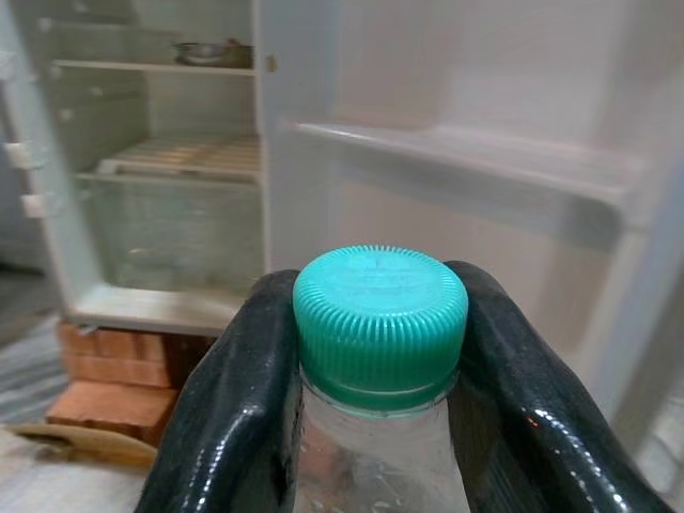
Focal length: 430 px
<question>Do you think point [565, 257] or point [302, 211] is closer to the camera?</question>
<answer>Point [565, 257]</answer>
<question>What's the distance between point [596, 264] and point [353, 313]?</question>
<answer>11.4 in</answer>
<question>Which one is deeper in the image, point [596, 264] or point [320, 41]?</question>
<answer>Point [320, 41]</answer>
<question>Which has more distance from the camera: point [650, 379] or point [353, 313]?</question>
<answer>Point [650, 379]</answer>
